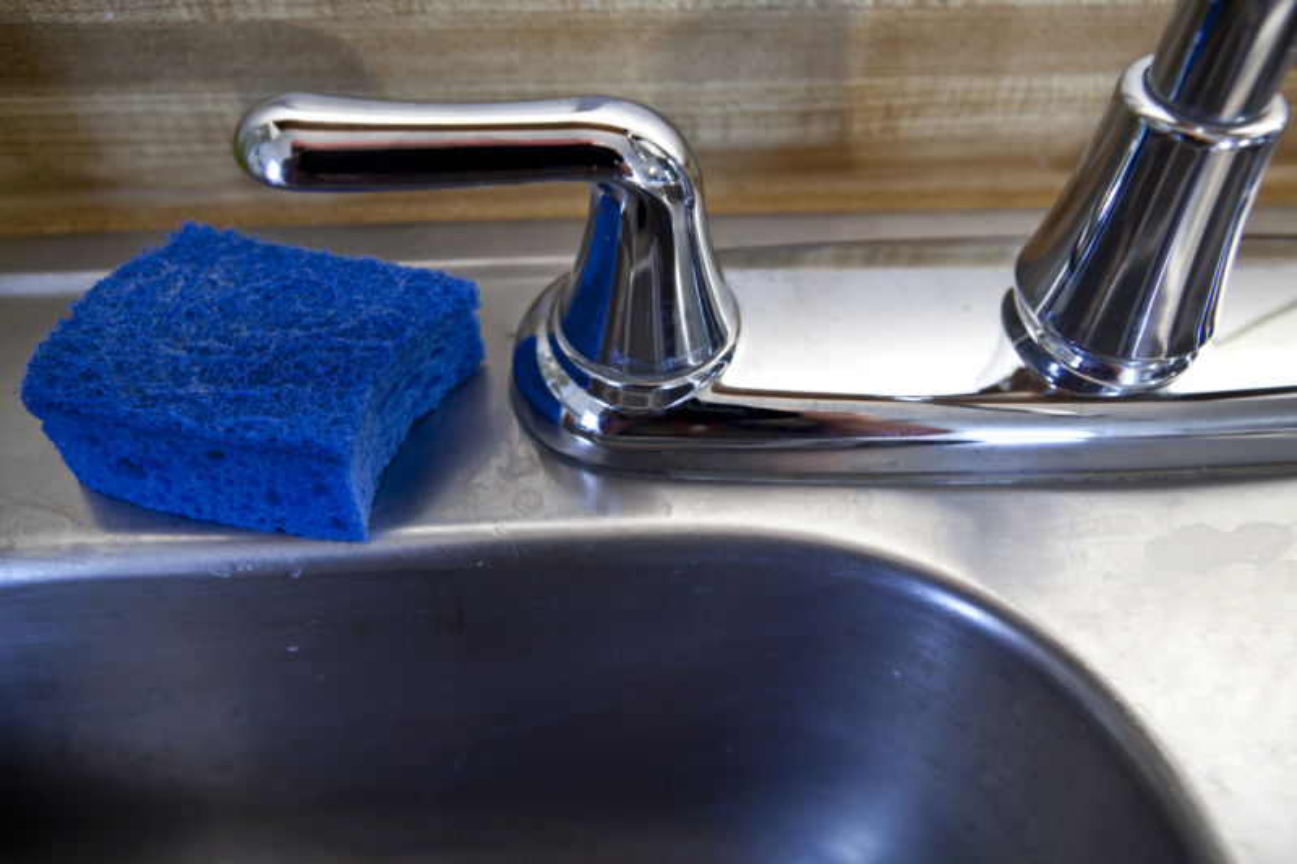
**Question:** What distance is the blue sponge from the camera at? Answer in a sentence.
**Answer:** It's 0.324m away.

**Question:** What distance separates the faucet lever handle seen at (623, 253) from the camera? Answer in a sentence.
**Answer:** The depth is 0.320m.

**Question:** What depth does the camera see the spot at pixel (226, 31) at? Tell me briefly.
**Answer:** Depth: 0.384m.

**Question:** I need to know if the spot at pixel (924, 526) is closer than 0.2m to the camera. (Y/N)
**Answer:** N.

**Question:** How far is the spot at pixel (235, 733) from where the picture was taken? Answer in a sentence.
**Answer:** I'd say 0.365m.

